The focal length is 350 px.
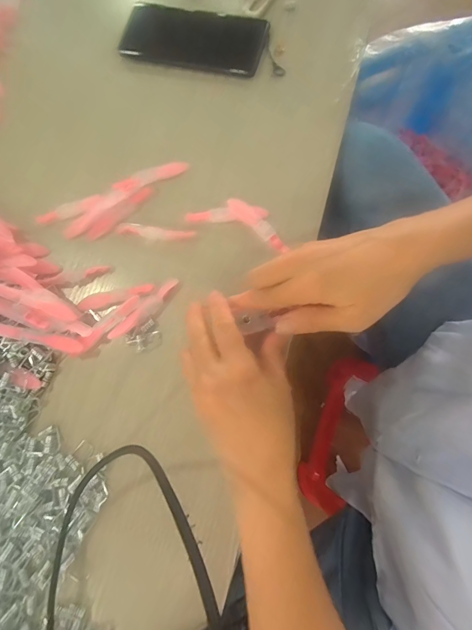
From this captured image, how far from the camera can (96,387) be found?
1.059ft

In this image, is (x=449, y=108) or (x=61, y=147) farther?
(x=449, y=108)

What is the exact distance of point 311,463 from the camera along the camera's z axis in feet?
2.977

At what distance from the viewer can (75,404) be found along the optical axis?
0.322 metres

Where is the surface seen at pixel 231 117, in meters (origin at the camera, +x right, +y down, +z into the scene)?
(-0.004, -0.214, 0.356)

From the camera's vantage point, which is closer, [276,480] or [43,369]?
[276,480]

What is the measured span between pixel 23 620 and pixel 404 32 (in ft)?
3.756

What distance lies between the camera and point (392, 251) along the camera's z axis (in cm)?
23.2

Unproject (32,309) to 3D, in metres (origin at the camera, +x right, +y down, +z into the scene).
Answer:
(-0.183, -0.006, 0.310)

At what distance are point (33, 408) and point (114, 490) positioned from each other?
0.339 ft

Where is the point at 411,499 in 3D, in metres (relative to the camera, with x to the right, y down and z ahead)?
(0.133, 0.139, 0.280)

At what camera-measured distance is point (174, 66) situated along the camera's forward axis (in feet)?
1.197

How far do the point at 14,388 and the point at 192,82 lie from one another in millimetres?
358

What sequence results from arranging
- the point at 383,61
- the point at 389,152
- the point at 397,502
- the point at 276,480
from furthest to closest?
the point at 383,61, the point at 389,152, the point at 397,502, the point at 276,480

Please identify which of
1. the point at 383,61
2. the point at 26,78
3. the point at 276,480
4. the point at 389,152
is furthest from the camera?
the point at 383,61

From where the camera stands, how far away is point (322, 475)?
0.879 meters

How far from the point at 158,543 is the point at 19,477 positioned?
13.0cm

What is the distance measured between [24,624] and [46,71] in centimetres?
54.2

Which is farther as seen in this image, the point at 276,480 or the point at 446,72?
the point at 446,72

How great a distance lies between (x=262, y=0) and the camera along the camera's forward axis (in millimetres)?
360

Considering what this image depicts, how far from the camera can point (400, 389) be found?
38.5cm

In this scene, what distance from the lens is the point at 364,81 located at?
814 millimetres

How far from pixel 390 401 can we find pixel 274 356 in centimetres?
19.3
